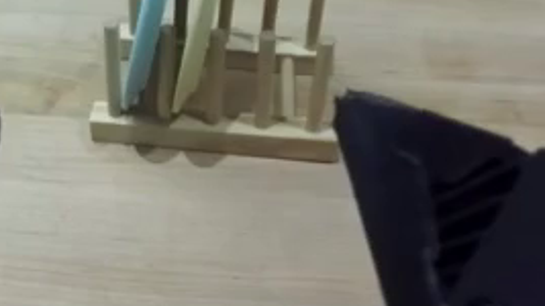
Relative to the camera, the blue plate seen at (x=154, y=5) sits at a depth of 324mm.
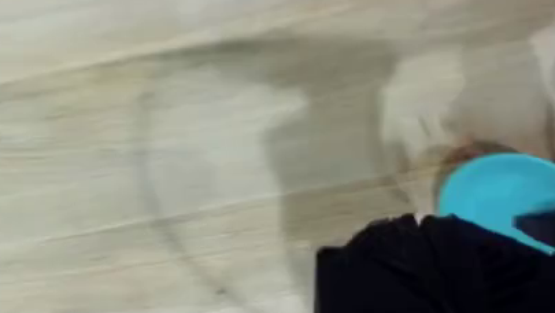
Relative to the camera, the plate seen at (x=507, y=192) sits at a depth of 389mm.
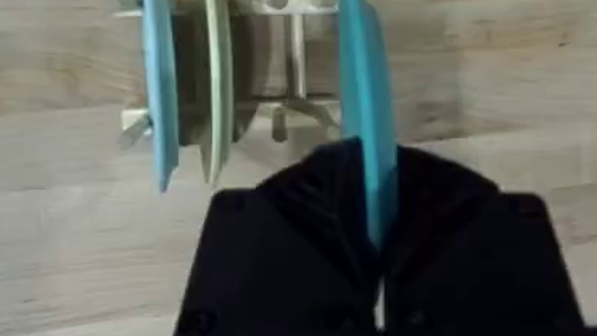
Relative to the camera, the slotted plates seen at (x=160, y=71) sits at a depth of 253mm.
